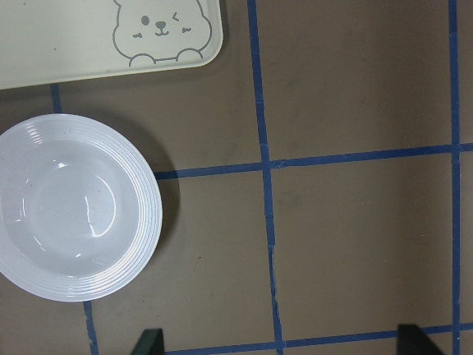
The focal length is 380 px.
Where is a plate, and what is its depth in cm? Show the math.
Pixel: (73, 205)
Edge pixels: (73, 115), (73, 301)
Size in the image = 301 - 115 = 186 px
True size: about 22.4 cm
Distance from the camera = focal length * true size / size in the image = 380 * 22.4 / 186 = 45.8 cm
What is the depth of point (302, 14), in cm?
44.7
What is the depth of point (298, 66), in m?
0.46
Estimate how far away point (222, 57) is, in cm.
45.3
